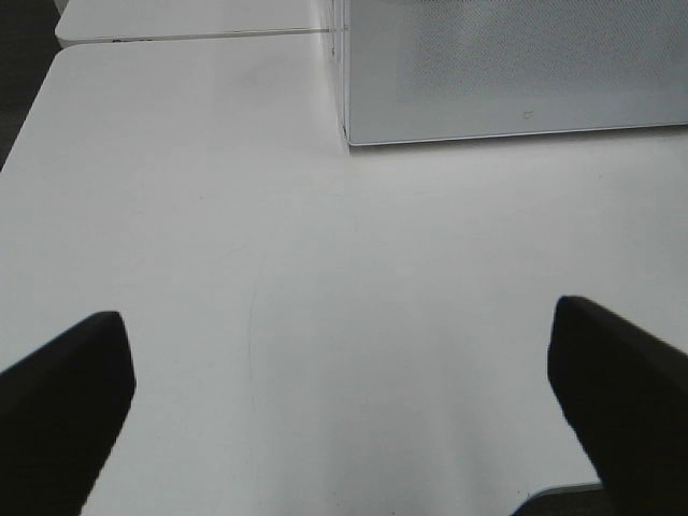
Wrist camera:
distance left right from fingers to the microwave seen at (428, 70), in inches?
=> right by 3.1in
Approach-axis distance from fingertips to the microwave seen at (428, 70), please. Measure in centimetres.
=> 37.3cm
